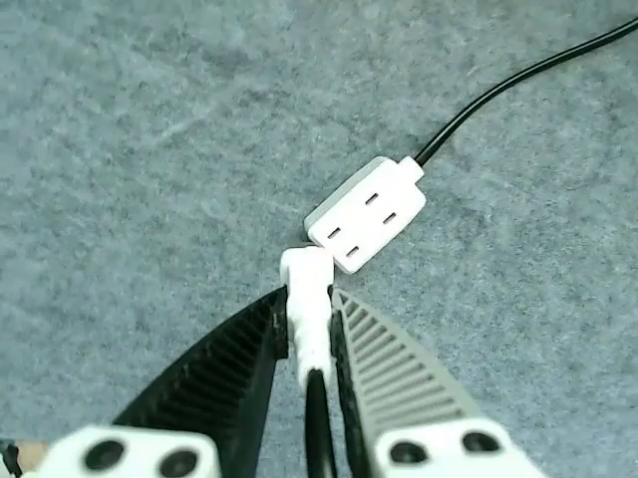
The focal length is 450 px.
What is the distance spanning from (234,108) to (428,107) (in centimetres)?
8.4

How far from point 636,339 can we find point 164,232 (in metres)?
0.257

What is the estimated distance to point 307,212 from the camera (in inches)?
8.19

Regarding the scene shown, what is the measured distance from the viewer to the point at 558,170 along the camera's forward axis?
0.707 ft

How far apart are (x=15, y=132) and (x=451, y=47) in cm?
18.5

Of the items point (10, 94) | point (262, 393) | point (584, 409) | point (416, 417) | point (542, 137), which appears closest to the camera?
point (416, 417)

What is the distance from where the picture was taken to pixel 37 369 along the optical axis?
21.7 centimetres

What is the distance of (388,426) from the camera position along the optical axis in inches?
3.15

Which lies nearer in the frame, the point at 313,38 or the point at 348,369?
the point at 348,369

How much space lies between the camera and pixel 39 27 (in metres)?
0.174

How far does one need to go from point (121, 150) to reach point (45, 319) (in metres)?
0.088

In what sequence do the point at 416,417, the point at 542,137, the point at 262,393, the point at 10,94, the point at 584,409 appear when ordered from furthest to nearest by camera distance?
the point at 584,409, the point at 542,137, the point at 10,94, the point at 262,393, the point at 416,417

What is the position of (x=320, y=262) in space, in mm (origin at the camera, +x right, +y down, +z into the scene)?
(0, 7, 134)

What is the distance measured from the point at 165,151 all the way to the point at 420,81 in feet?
0.373

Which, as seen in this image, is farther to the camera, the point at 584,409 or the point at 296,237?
the point at 584,409

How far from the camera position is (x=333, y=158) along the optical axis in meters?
0.202

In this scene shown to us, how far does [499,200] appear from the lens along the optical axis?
0.711 ft

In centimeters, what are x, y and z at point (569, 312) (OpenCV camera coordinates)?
(13.3, 3.9, 24.0)

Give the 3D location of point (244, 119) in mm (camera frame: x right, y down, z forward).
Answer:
(-32, -51, 192)

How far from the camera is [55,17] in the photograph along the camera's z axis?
0.173 m

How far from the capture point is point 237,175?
0.199 metres

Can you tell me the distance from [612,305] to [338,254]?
15.9 cm

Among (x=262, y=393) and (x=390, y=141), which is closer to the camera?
(x=262, y=393)
